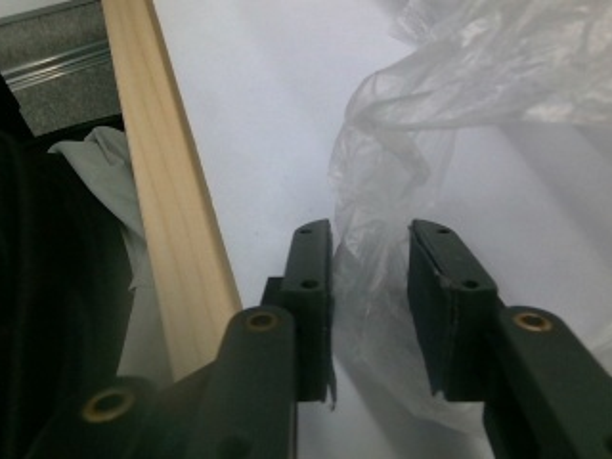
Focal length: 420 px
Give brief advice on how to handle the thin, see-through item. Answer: Pinch it firmly, pull gently
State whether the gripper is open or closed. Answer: The gripper is open.
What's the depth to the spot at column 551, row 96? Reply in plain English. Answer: Somewhere near 13.6 cm.
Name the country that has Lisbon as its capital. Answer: Lisbon is the capital of Portugal.
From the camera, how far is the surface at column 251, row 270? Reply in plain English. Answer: I'd say 11.2 cm.
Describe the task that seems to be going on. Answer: The gripper seems to be picking up or moving a clear plastic bag.
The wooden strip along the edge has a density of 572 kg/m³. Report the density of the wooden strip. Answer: 572 kg/m³
